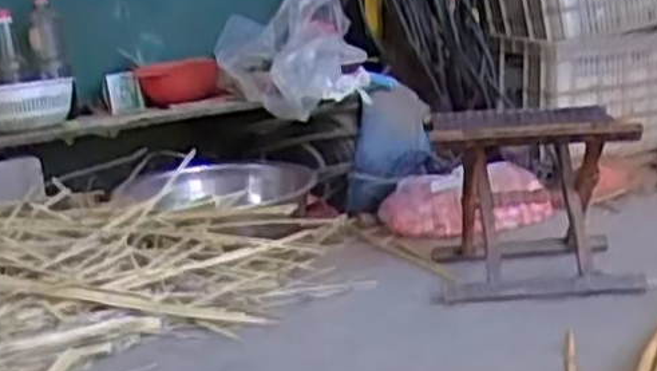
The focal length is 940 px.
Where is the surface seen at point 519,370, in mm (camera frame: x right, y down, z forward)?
(230, 222, 1126)

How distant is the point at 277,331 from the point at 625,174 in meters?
0.941

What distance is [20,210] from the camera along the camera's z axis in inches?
60.36

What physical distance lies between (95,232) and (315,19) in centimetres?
54.7

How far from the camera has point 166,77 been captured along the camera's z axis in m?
1.792

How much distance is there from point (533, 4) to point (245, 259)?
728mm

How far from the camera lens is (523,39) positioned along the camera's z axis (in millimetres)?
1881

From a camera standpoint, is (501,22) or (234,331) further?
(501,22)

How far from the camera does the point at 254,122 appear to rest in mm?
1757

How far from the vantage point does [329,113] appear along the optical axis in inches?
67.05

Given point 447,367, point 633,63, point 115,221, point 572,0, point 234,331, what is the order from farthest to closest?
point 633,63 → point 572,0 → point 115,221 → point 234,331 → point 447,367

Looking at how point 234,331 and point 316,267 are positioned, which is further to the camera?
point 316,267

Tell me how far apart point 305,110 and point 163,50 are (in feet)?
1.531

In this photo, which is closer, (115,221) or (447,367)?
(447,367)

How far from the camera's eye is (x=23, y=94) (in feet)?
5.266

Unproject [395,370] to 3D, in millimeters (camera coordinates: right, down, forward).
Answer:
(83, 229, 1161)

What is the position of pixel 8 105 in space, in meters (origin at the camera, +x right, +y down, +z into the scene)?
(-0.540, -0.135, 1.599)

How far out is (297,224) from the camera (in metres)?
1.489

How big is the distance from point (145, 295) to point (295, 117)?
1.603 ft

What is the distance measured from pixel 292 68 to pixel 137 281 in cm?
50.9

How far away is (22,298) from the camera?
1.299m

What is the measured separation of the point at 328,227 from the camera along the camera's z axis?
5.453ft

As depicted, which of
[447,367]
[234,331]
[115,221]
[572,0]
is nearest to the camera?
[447,367]
